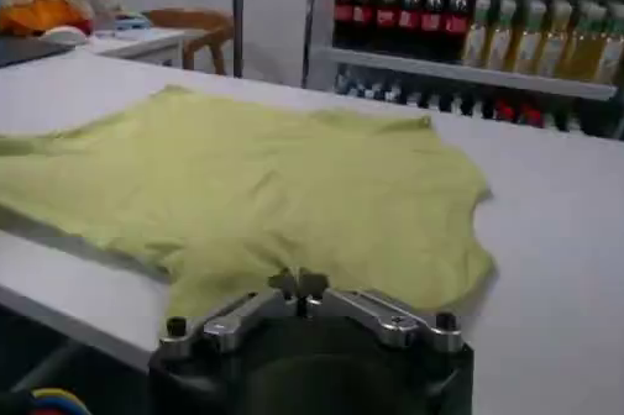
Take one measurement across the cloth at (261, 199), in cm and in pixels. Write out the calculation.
True size ~ 46.5 cm
Edge pixels: (8, 207), (483, 192)
Size in the image = sqrt((483 - 8)**2 + (207 - 192)**2) = 475 px
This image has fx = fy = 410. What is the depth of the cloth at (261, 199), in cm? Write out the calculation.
Depth = focal length * true size / size in the image = 410 * 46.5 / 475 = 40.1 cm
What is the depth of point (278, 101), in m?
0.691
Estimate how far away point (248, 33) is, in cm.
214.2
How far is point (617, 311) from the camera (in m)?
0.302
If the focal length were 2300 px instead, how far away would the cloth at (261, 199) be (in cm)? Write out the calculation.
Depth = focal length * true size / size in the image = 2300 * 46.5 / 475 = 225.2 cm
